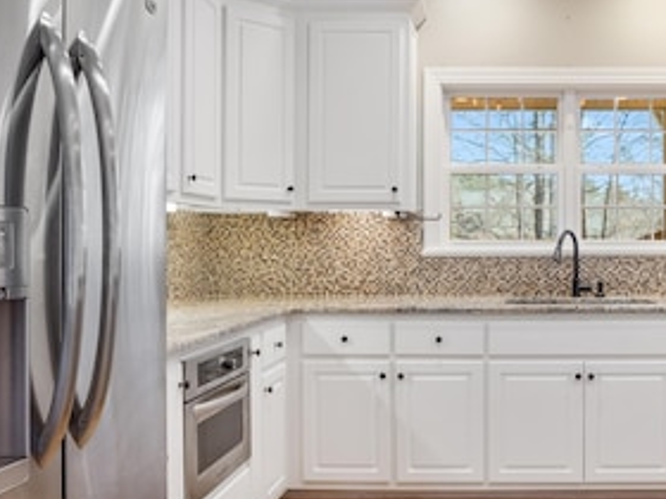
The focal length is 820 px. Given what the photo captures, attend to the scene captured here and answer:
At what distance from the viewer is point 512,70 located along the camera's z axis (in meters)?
4.21

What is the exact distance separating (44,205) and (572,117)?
350cm

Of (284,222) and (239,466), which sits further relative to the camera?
(284,222)

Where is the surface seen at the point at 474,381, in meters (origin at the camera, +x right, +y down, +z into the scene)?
(0.64, 0.60, 3.61)

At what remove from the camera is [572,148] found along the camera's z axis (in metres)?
4.24

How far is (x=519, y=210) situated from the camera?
4328 millimetres

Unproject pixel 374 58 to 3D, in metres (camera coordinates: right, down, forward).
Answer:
(0.22, -0.92, 4.03)

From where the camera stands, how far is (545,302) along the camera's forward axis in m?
3.69

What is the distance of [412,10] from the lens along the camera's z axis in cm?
400

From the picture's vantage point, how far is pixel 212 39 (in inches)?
148

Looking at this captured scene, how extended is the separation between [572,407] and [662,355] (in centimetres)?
47

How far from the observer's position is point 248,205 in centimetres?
389

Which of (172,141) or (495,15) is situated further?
(495,15)

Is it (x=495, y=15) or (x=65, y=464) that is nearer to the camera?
(x=65, y=464)

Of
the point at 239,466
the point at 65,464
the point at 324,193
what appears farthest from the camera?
the point at 324,193

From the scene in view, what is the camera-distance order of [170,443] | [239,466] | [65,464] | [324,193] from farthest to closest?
[324,193] > [239,466] > [170,443] > [65,464]

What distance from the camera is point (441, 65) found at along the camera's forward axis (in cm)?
430

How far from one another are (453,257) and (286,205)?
904mm

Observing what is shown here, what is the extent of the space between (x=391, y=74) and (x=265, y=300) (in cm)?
127

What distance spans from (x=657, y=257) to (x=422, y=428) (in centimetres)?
156

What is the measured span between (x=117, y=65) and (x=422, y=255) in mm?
2938

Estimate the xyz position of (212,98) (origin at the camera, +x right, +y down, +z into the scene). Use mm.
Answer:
(-484, -637, 3696)

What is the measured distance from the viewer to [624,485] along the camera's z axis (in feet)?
11.4
